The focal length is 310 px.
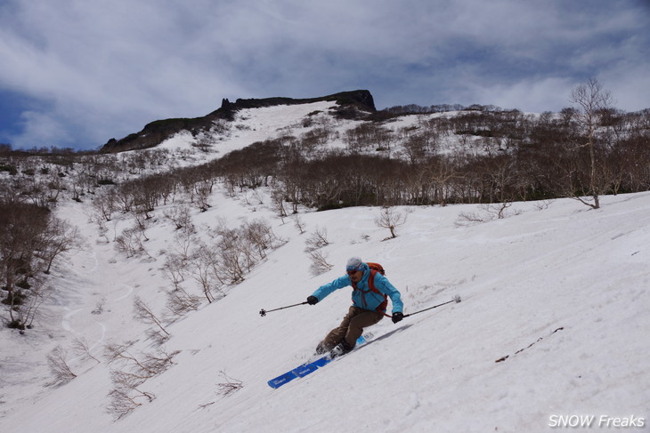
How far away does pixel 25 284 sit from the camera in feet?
96.5

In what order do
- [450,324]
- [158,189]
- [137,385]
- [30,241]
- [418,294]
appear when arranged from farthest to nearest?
1. [158,189]
2. [30,241]
3. [137,385]
4. [418,294]
5. [450,324]

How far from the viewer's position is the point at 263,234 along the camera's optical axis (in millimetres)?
33531

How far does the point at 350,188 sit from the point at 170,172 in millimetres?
48813

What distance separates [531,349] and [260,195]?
59.5 metres

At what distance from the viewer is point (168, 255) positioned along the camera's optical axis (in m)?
40.4

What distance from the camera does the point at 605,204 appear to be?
13594 millimetres

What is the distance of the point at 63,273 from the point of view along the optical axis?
35281 mm

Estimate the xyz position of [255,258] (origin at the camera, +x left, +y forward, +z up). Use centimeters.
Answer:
(707, 3102, -423)

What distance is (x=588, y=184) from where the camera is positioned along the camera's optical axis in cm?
3606

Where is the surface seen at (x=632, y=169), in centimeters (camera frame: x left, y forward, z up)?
(-3313, 3303, 508)

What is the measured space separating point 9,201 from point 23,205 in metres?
4.71

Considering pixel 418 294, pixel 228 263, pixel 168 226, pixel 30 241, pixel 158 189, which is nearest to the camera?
pixel 418 294

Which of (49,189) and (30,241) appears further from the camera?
(49,189)

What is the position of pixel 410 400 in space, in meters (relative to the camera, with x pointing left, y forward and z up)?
(-0.75, 2.70, -1.62)

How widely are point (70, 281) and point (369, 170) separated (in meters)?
45.8

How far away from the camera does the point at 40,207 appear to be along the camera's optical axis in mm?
47719

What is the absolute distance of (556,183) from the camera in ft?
134

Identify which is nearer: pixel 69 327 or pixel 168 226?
pixel 69 327

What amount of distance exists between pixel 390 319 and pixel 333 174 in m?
51.0

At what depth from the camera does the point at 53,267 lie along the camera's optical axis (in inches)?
1390

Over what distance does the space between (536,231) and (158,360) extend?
15417mm

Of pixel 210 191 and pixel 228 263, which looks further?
pixel 210 191
